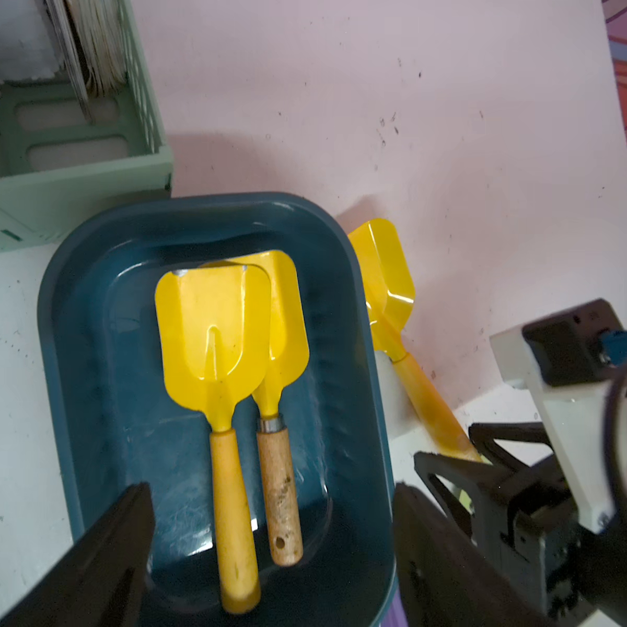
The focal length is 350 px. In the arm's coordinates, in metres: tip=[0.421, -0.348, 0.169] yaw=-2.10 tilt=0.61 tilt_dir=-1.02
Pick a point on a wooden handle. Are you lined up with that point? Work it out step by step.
Wooden handle: at (273, 442)
Spot straight below the gripper: (204, 406)
Gap right in the image ≈ 0.043 m
Gap up in the image ≈ -0.022 m
Image right, in the arm's axes = (cos(yaw), sin(yaw)) = (cos(-2.10), sin(-2.10)) = (-0.505, -0.863)
Image up, in the arm's axes = (-sin(yaw), cos(yaw)) = (0.863, -0.505)
Move = gap right * image right + gap up * image up = 0.043 * (-0.505, -0.863) + (-0.022) * (0.863, -0.505) = (-0.041, -0.026) m
New position = tip + move = (0.421, -0.348) + (-0.041, -0.026) = (0.380, -0.374) m
Distance to move = sqrt((-0.041)^2 + (-0.026)^2) = 0.049 m
Lined up (within 0.02 m)? 0.049 >= 0.02, so no
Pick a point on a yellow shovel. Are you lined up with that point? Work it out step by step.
Yellow shovel: at (213, 303)
Spot straight below the gripper: (204, 406)
Gap right in the image ≈ 0.003 m
Gap up in the image ≈ 0.060 m
Image right, in the arm's axes = (cos(yaw), sin(yaw)) = (cos(-2.10), sin(-2.10)) = (-0.505, -0.863)
Image up, in the arm's axes = (-sin(yaw), cos(yaw)) = (0.863, -0.505)
Move = gap right * image right + gap up * image up = 0.003 * (-0.505, -0.863) + 0.060 * (0.863, -0.505) = (0.050, -0.033) m
New position = tip + move = (0.421, -0.348) + (0.050, -0.033) = (0.471, -0.381) m
Distance to move = sqrt(0.050^2 + (-0.033)^2) = 0.060 m
Lined up (within 0.02 m)? 0.060 >= 0.02, so no
